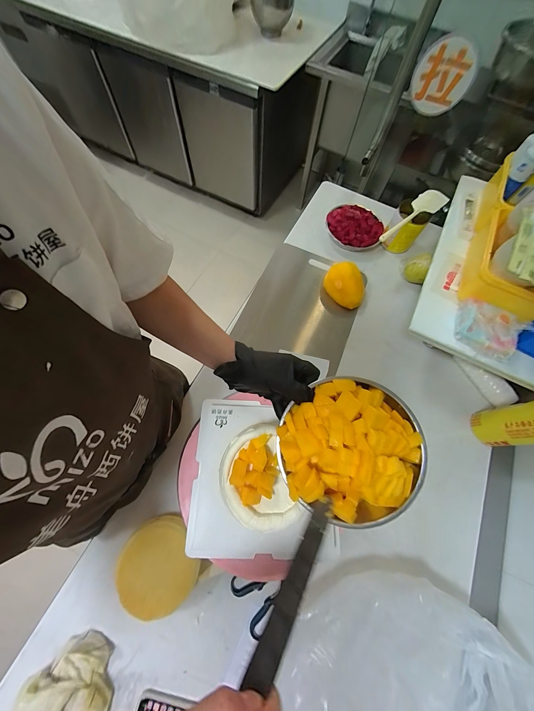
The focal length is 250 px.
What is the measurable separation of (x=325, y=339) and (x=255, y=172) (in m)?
1.64

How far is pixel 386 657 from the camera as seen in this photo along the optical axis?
430 mm

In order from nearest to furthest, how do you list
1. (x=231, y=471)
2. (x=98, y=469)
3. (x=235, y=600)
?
(x=98, y=469), (x=231, y=471), (x=235, y=600)

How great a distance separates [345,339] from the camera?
693 mm

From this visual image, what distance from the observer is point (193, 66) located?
53.12 inches

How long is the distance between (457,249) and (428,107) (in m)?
0.44

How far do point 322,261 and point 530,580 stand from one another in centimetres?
87.1

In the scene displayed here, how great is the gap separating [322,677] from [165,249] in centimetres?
65.0

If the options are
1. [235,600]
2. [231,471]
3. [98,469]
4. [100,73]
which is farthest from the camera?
[100,73]

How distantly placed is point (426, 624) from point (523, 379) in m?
0.49

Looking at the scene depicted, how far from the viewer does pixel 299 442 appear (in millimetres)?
326

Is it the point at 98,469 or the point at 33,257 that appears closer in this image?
the point at 33,257

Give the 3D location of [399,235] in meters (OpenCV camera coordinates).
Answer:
(0.402, -0.364, 0.765)

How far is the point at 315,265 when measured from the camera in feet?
2.55

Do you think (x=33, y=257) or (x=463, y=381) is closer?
(x=33, y=257)

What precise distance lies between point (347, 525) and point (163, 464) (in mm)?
422

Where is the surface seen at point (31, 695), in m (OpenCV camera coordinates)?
(-0.363, 0.524, 0.389)

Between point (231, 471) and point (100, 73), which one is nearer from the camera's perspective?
point (231, 471)

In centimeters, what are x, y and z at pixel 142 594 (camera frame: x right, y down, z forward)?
(-21.7, 41.7, 44.0)

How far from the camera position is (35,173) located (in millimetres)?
168

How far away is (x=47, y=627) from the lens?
44.1cm

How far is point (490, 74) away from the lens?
4.041 feet

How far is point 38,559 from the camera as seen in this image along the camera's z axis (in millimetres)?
1061
